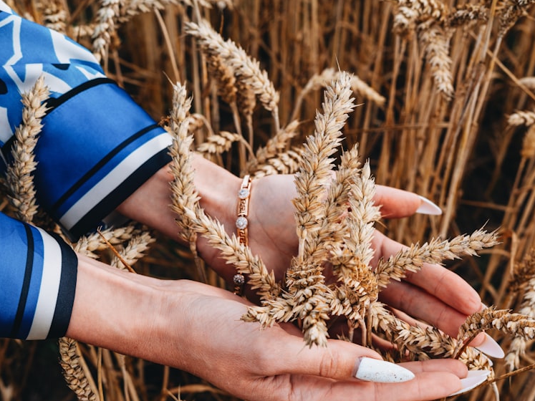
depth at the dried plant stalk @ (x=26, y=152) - 0.378 metres.
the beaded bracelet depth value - 0.437 metres.
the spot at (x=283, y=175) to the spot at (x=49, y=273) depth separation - 0.069 metres.
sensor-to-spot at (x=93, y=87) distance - 0.440 metres.
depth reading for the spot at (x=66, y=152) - 0.441 metres.
